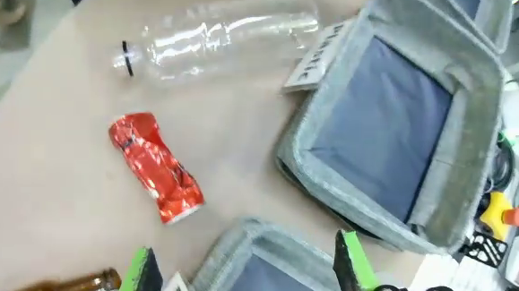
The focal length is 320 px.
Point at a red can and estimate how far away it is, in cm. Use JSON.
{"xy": [156, 167], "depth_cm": 32.3}
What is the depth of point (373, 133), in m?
0.397
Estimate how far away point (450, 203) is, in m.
0.337
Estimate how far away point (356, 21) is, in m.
0.332
